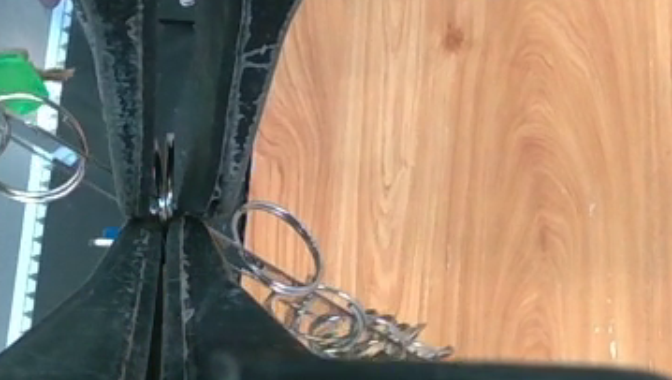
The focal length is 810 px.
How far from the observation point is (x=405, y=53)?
50.2 centimetres

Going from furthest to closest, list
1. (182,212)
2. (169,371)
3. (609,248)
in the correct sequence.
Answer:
1. (609,248)
2. (182,212)
3. (169,371)

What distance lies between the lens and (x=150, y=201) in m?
0.127

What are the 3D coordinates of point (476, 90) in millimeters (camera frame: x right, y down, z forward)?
(81, -60, 506)

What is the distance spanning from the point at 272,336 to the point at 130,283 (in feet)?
0.077

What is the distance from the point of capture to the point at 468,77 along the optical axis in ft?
1.659

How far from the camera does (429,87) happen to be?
1.646ft

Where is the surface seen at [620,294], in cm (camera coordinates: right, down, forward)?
(15.6, 5.8, 50.2)

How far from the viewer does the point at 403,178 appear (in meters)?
0.493

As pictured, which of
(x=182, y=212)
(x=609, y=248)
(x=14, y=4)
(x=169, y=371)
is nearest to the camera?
(x=169, y=371)

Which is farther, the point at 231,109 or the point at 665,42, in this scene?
the point at 665,42

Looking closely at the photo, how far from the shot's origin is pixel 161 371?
82 mm

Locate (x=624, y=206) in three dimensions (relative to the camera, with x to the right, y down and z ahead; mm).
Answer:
(161, 8, 509)

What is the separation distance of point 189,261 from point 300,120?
1.242ft

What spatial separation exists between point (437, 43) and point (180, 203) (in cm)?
39.4

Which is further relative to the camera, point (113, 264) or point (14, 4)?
point (14, 4)

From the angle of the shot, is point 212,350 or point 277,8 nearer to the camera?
point 212,350

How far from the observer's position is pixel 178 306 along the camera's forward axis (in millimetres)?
96

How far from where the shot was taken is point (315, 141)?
488mm

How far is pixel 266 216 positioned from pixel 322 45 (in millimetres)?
110

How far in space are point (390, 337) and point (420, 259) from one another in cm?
5.1

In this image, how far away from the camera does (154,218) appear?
0.133 m

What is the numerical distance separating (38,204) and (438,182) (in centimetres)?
23.7
